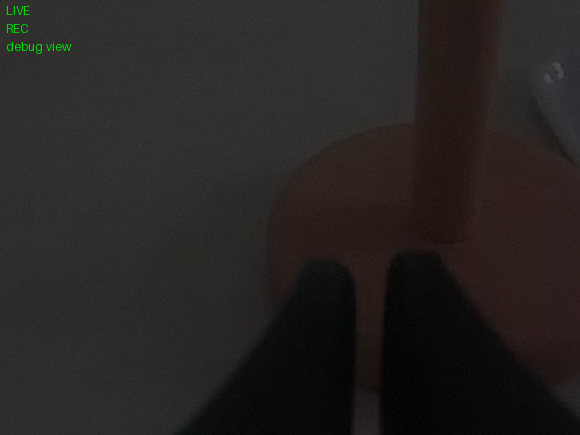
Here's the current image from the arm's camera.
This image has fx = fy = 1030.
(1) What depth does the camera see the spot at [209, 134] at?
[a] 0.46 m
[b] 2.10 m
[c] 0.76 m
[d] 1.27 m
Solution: a
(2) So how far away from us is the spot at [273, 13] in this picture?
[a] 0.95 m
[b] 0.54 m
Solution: b
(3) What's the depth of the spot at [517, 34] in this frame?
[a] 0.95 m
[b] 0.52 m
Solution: b
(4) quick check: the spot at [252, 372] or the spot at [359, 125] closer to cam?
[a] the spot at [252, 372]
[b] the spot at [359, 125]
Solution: a
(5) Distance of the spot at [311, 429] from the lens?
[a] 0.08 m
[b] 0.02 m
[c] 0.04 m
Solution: a
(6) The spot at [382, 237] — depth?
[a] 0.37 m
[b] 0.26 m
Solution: a
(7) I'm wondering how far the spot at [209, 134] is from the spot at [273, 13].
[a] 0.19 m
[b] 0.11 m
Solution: b
